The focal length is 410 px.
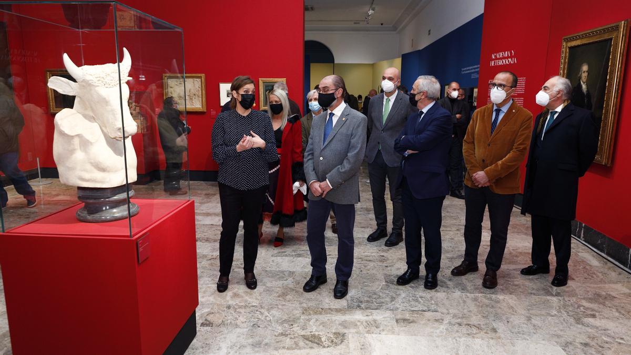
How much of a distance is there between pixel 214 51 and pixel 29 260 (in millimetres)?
7011

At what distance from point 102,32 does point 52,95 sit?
16.7 inches

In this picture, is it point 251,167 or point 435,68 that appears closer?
point 251,167

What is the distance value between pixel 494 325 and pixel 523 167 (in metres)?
4.09

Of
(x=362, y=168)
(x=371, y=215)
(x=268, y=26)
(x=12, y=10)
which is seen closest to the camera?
(x=12, y=10)

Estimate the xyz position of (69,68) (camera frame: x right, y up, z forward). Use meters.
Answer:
(-1.23, 0.55, 2.07)

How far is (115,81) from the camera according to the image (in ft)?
6.82

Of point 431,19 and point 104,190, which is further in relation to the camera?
point 431,19

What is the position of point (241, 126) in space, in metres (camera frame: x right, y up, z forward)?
(-0.62, 0.43, 3.46)

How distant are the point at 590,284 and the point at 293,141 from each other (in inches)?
131

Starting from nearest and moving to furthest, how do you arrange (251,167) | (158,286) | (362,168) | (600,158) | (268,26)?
(158,286) < (251,167) < (600,158) < (268,26) < (362,168)

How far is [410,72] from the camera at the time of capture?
14.5m

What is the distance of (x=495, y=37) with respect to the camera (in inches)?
294

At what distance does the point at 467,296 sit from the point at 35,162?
3472 millimetres

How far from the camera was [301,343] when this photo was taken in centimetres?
299

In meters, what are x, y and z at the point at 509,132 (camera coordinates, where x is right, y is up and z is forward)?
(1.74, 0.40, 3.70)

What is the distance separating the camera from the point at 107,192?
2246mm

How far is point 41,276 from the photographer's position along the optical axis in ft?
7.11

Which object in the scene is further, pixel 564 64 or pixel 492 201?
pixel 564 64

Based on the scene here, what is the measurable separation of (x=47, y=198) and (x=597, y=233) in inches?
217

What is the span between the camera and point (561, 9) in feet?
19.0

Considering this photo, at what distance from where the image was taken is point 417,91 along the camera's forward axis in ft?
12.1

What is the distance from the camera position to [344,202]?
137 inches
